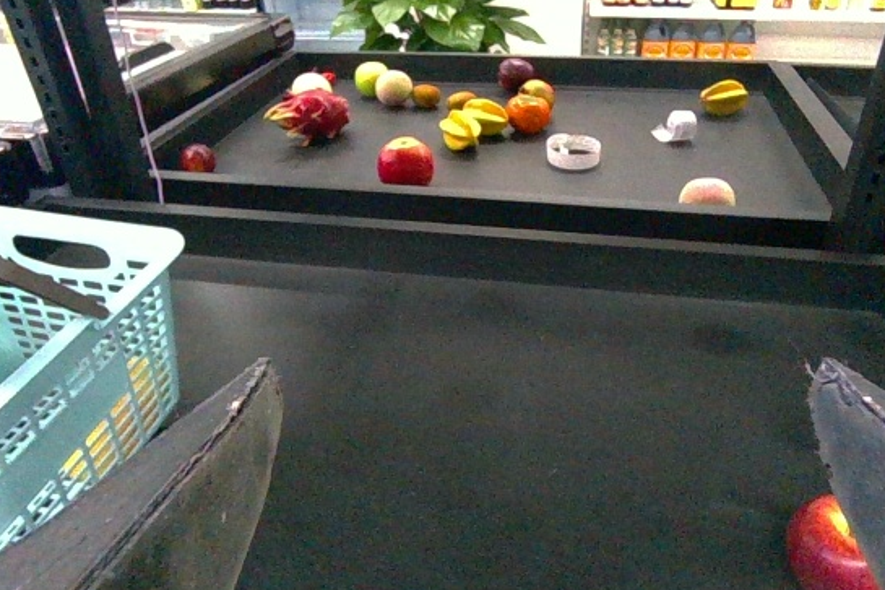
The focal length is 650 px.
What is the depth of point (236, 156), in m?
1.187
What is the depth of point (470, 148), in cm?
119.9
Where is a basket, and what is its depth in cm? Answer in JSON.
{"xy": [64, 390], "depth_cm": 45.1}
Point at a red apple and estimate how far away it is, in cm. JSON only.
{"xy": [197, 156], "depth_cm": 106.7}
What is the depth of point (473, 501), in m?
0.567
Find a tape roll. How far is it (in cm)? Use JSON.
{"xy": [569, 151], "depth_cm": 114.5}
